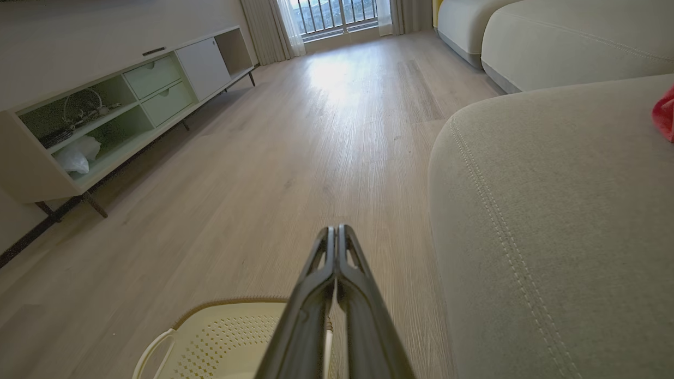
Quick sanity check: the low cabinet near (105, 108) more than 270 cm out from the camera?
No.

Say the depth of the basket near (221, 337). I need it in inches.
19.4

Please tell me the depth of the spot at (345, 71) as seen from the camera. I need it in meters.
2.194

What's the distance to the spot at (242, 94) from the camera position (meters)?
2.337

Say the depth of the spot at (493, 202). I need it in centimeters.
26.7

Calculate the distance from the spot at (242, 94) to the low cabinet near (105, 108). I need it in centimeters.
124.8

